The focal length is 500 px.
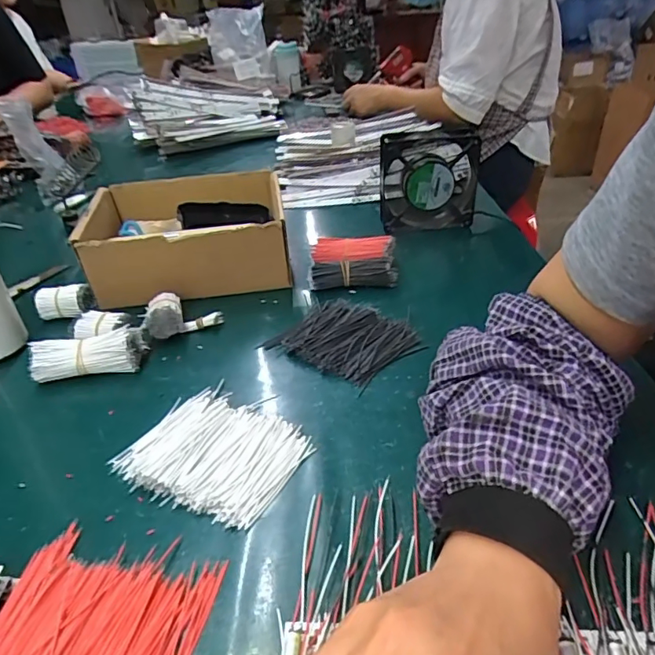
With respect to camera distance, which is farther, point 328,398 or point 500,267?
point 500,267

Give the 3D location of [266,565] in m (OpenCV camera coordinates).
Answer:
(-0.036, 0.141, 0.299)

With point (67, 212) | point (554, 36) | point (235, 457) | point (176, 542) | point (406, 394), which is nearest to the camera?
point (176, 542)

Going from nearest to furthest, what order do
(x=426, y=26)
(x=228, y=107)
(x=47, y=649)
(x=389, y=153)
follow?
(x=47, y=649) → (x=389, y=153) → (x=228, y=107) → (x=426, y=26)

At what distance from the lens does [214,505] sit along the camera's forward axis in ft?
1.088

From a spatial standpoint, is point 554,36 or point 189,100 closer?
point 554,36

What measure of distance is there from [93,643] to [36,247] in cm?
65.8

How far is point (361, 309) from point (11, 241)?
585 millimetres

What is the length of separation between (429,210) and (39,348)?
1.549ft

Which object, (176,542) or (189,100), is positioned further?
(189,100)

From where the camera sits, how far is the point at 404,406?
1.316 feet

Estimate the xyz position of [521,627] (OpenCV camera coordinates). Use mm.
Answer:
(77, 119, 199)

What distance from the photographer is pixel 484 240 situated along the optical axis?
668mm

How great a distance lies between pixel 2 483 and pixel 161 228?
362mm

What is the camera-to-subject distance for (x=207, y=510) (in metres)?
0.332

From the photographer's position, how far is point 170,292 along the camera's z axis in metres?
0.521

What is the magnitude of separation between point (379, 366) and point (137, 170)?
3.158 feet

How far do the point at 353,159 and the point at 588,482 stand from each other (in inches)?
26.76

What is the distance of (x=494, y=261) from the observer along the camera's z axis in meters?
0.672

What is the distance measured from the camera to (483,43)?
0.953 m

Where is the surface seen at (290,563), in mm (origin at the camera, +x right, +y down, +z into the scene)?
(-22, 141, 300)

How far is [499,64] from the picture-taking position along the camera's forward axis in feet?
3.277

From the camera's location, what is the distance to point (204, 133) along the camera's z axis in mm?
1126
